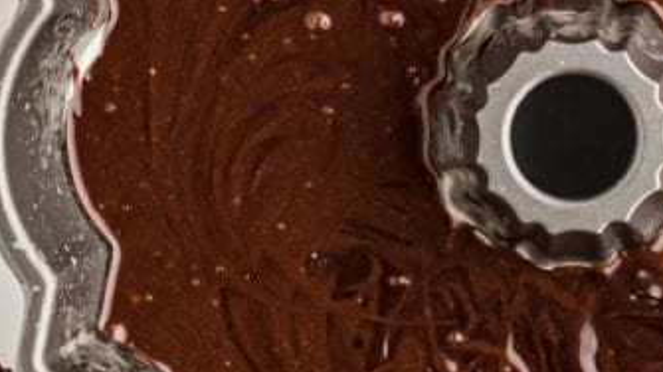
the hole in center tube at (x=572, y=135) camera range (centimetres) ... 68.8
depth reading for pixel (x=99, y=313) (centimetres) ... 67.0
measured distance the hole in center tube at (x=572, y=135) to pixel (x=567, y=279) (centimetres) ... 3.4
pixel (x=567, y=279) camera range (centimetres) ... 68.0
